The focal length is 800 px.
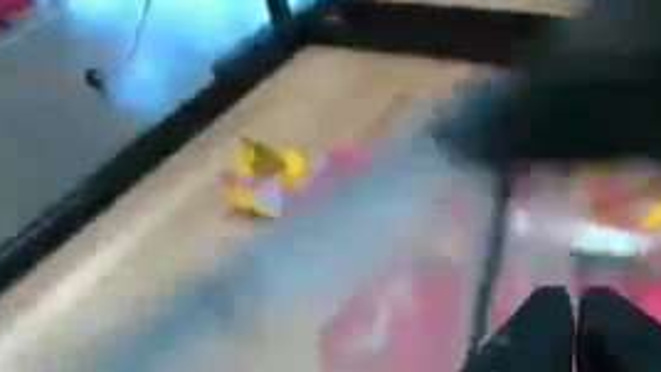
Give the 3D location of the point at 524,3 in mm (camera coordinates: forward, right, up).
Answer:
(709, 175, 166)

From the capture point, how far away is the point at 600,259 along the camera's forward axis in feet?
1.48

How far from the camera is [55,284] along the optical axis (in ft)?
1.86

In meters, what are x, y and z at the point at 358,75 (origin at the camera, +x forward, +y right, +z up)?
(0.726, 0.028, 0.099)

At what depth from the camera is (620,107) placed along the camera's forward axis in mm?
171

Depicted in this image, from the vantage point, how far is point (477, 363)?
3.10 inches

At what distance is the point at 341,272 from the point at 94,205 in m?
0.20

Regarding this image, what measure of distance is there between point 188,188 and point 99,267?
0.09 meters

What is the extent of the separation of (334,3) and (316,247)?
0.36m

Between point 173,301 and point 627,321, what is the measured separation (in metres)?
0.46

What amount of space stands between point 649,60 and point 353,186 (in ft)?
1.38

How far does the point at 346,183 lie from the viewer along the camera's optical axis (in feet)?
1.94

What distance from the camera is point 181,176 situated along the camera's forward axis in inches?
25.41

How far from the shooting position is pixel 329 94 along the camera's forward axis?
27.73 inches

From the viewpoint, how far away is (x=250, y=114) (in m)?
0.70

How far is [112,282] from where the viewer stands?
1.828 feet

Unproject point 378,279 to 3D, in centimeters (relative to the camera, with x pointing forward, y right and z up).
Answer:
(49.9, 3.1, -5.8)
